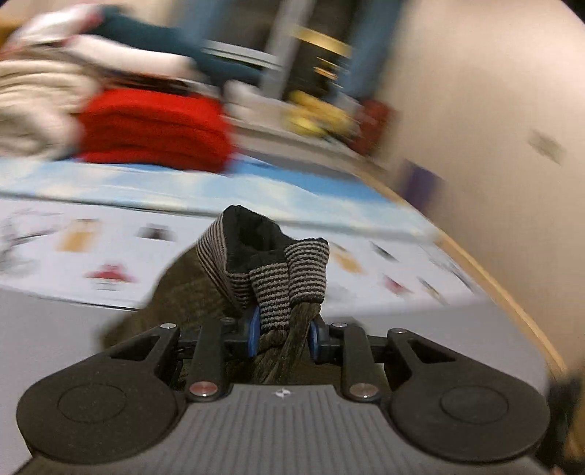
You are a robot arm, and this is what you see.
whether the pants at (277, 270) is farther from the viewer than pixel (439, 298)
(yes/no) No.
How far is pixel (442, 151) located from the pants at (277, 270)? 167.8 cm.
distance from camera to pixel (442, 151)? 138.3 cm.
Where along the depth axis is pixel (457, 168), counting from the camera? 128.5 cm.
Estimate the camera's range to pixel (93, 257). 41.5 cm.
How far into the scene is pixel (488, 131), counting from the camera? 106.7 cm.
